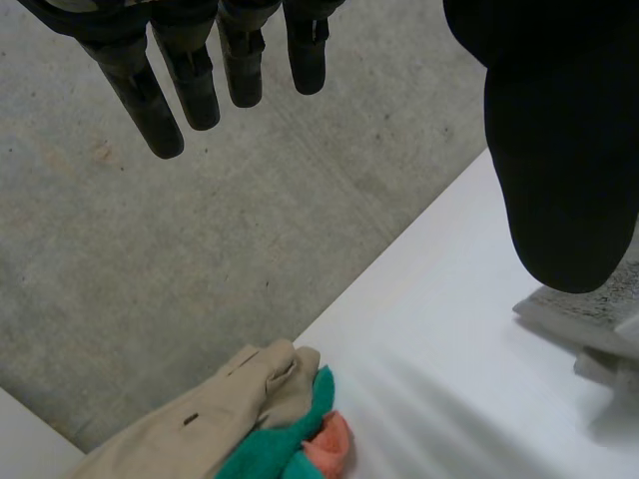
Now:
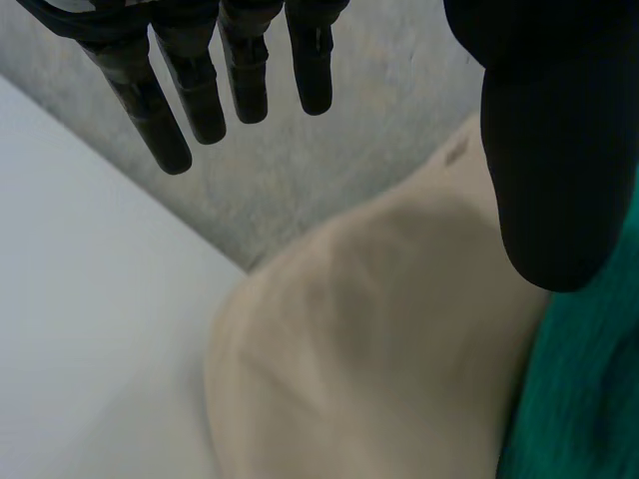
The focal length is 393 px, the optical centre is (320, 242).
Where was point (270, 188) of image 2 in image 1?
[103, 368]
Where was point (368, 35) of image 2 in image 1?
[195, 262]
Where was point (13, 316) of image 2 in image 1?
out of view
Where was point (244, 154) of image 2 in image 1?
[84, 341]
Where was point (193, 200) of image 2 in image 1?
[31, 376]
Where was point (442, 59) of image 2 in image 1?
[249, 282]
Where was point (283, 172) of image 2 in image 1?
[116, 356]
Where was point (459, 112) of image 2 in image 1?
[259, 318]
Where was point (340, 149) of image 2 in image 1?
[166, 341]
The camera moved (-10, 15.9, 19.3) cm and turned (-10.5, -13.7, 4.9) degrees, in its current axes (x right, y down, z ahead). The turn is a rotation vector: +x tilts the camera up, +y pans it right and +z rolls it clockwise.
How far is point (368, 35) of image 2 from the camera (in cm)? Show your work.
In image 1: (195, 262)
Lens distortion: small
With the camera's turn undone = (195, 262) rotated by (10.5, 13.7, -4.9) degrees = (292, 196)
Parallax in y = 196 − 35 = 161 px
Pixels from centre = 196 − 242 = -46 px
Depth = (focal length × move down − pixels from centre × move ahead) / parallax = (393 × 15.9 − (-46) × 19.3) / 161 = (6248.7 − (-887.8)) / 161 = 7136.5 / 161 = 44.3 cm
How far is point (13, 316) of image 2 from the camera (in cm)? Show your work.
In image 1: out of view, so can't triangulate
Estimated depth ≈ 25.9 cm
